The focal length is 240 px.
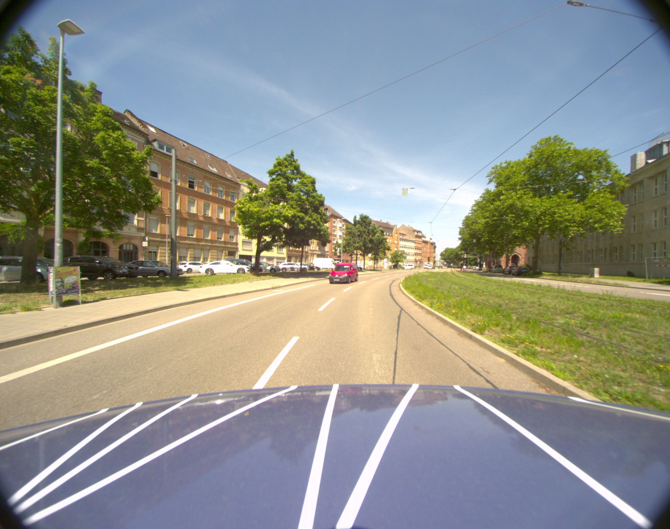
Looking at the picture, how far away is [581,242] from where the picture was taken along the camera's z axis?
1552 inches

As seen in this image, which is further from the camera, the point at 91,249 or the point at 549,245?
the point at 549,245

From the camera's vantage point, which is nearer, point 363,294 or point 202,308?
point 202,308

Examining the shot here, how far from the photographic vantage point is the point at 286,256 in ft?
172

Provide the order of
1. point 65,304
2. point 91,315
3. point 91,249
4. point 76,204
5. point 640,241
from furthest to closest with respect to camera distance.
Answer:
point 640,241, point 91,249, point 76,204, point 65,304, point 91,315

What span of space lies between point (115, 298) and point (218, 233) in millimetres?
28949

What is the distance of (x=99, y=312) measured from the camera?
7375 millimetres

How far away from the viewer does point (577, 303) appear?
8.96m

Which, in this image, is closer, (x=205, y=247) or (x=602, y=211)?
(x=602, y=211)

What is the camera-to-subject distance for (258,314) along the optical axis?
793cm

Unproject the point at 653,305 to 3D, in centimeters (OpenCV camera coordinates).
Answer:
(1163, 139, 862)

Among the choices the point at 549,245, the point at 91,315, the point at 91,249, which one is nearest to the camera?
the point at 91,315

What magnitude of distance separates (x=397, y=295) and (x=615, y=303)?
8.48 metres

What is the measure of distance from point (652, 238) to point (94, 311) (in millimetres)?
45946

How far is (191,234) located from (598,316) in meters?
38.6

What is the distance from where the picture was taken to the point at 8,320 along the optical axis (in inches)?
245

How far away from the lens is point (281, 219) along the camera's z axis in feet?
72.1

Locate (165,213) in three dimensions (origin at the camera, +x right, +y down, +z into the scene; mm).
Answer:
(-21478, -6737, 29551)

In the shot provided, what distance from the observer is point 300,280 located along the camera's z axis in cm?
2215

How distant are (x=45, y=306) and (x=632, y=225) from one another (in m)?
50.7

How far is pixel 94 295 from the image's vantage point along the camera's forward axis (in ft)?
33.5

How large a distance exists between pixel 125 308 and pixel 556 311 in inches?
566

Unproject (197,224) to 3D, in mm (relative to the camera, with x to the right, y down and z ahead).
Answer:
(-19732, -6081, 33411)
